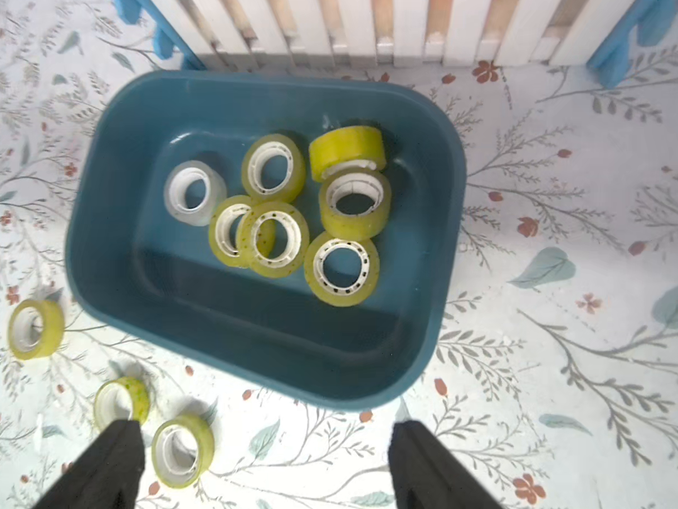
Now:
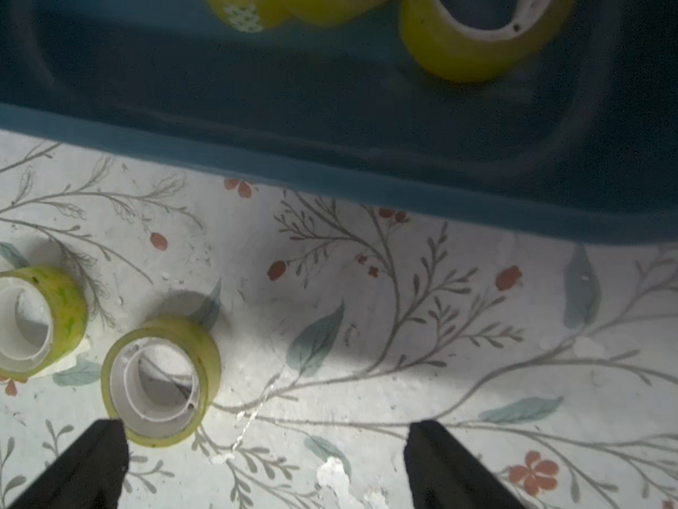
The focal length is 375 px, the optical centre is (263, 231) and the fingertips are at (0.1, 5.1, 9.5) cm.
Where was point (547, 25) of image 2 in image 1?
[364, 291]
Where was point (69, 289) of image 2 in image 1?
[142, 391]
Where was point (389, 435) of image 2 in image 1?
[301, 504]
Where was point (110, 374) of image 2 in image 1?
[156, 443]
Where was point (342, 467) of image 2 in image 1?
out of view
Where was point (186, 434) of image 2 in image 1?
[190, 483]
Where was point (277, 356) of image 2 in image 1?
[243, 445]
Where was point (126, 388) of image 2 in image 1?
[163, 453]
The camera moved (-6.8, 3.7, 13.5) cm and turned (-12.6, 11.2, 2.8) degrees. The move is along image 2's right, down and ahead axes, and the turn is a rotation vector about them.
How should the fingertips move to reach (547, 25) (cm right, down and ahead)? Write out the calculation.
Same point in image 1: (364, 291)
Lens distortion: small
Corrected for the turn = (364, 291) rotated by (12.6, -11.2, -2.8) degrees = (288, 204)
Parallax in x = 288 − 547 = -259 px
Pixels from centre = 288 − 263 = 25 px
Depth = (focal length × move right − pixels from centre × move ahead) ÷ parallax = (375 × (-6.8) − 25 × 13.5) ÷ (-259) = (-2550 − 337.5) ÷ (-259) = -2887.5 ÷ (-259) = 11.1 cm
Right of the camera ≈ 8.4 cm
Down from the camera ≈ -5.6 cm
Offset = (right, down, depth) − fingertips = (8.4, -5.6, 11.1) − (0.1, 5.1, 9.5) = (8.3, -10.7, 1.6) cm
Between the fingers? no
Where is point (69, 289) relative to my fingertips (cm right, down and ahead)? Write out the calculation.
Same point in image 1: (142, 391)
Lens distortion: small, but non-square pixels can throw off triangulation
Depth ≈ 15.5 cm
Right of the camera ≈ -8.1 cm
Down from the camera ≈ 2.2 cm
Offset = (right, down, depth) − fingertips = (-8.1, 2.2, 15.5) − (0.1, 5.1, 9.5) = (-8.2, -2.9, 6.0) cm
Between the fingers? no
